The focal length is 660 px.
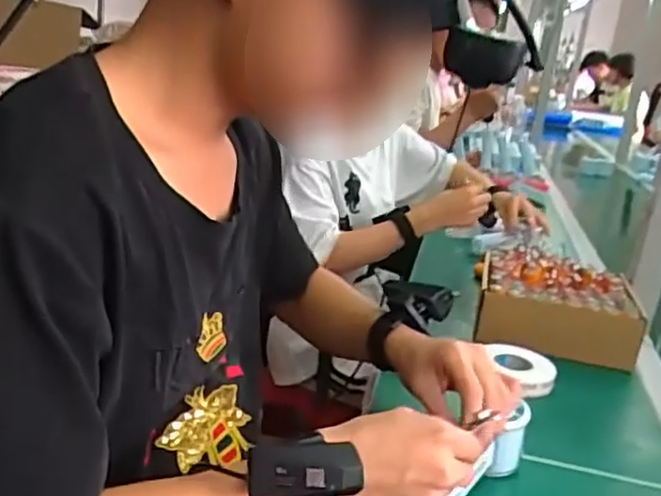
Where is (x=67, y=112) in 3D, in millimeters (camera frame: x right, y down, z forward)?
(-164, -84, 403)

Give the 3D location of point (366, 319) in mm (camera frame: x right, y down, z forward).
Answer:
(38, 76, 706)

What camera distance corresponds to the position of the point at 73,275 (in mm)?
378

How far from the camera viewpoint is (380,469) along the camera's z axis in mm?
454

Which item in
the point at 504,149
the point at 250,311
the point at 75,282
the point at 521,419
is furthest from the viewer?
the point at 504,149

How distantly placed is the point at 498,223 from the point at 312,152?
92.4 centimetres

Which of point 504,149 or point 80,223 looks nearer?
point 80,223

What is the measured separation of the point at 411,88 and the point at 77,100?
0.799ft

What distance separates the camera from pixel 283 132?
0.52 meters

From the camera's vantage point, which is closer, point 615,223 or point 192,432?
point 192,432

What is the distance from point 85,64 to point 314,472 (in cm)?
31.2

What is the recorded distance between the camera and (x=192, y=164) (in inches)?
20.41

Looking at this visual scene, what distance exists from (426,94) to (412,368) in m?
1.35

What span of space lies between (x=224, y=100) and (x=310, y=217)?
2.113 ft

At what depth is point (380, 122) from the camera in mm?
526

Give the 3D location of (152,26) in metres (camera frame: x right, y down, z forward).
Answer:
(-0.121, -0.151, 0.444)

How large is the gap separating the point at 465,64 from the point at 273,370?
96.8 centimetres

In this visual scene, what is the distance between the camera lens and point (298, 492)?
0.41 metres

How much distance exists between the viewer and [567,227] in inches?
73.67

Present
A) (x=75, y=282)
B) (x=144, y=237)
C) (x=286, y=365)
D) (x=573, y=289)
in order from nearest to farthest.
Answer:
(x=75, y=282)
(x=144, y=237)
(x=573, y=289)
(x=286, y=365)

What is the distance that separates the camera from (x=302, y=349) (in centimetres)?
121.1

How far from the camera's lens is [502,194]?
1.36 meters

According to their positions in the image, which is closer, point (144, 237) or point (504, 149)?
point (144, 237)
